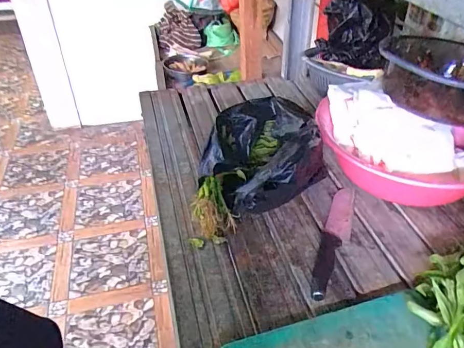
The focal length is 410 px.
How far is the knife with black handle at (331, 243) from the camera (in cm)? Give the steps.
Edges: (350, 189), (314, 299)
Physical size ≈ 19.1 cm
Apparent size = sqrt((350 - 314)^2 + (299 - 189)^2) = 116 px
Depth = focal length * physical size / apparent size = 410 * 19.1 / 116 = 67.5 cm
